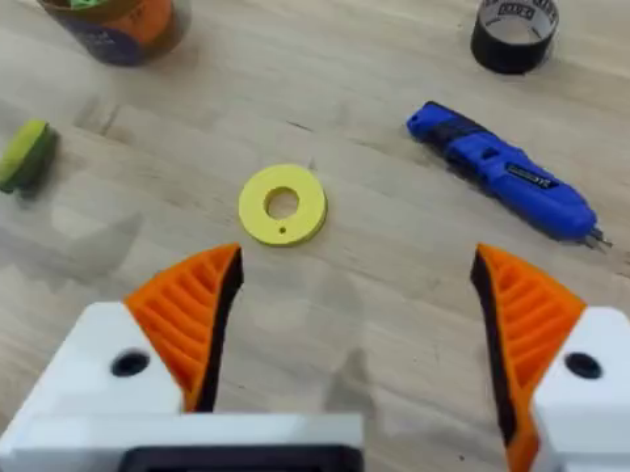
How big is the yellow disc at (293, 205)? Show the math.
True size: about 9.0 cm
Opposite edges: (239, 205), (326, 205)
Apparent size = 326 - 239 = 87 px
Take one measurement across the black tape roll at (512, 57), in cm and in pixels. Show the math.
True size: about 8.1 cm
Opposite edges: (473, 37), (551, 37)
Apparent size = 551 - 473 = 78 px
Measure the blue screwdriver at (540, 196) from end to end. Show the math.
True size: about 23.1 cm
Opposite edges: (419, 110), (608, 245)
Apparent size = sqrt((608 - 419)^2 + (245 - 110)^2) = 232 px
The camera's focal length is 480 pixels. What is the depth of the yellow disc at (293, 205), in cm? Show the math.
Distance from the camera = focal length * true size / apparent size = 480 * 9.0 / 87 = 49.7 cm
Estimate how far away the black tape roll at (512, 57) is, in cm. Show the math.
Distance from the camera = focal length * true size / apparent size = 480 * 8.1 / 78 = 49.8 cm
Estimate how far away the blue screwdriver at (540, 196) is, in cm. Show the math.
Distance from the camera = focal length * true size / apparent size = 480 * 23.1 / 232 = 47.8 cm
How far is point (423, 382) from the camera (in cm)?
43.8
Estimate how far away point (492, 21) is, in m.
0.540
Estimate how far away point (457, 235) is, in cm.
48.4
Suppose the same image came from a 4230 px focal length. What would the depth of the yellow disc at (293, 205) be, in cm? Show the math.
Distance from the camera = focal length * true size / apparent size = 4230 * 9.0 / 87 = 437.6 cm
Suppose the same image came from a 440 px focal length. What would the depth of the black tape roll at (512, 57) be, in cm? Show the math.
Distance from the camera = focal length * true size / apparent size = 440 * 8.1 / 78 = 45.7 cm
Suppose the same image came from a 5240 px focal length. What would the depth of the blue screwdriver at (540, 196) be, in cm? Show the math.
Distance from the camera = focal length * true size / apparent size = 5240 * 23.1 / 232 = 521.7 cm
